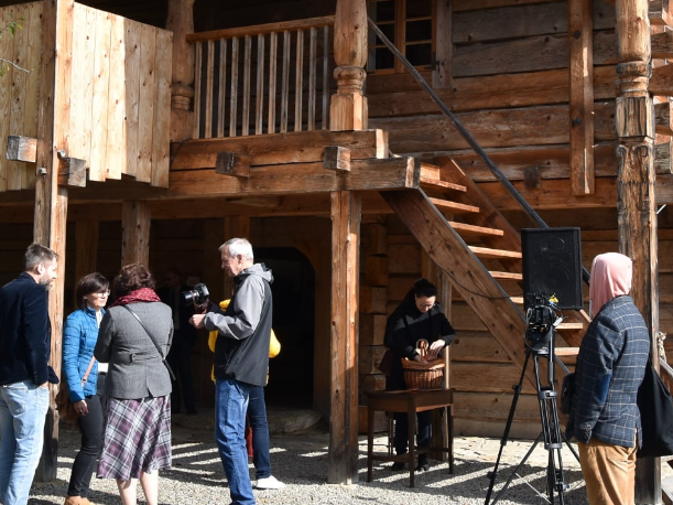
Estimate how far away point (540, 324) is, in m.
6.625
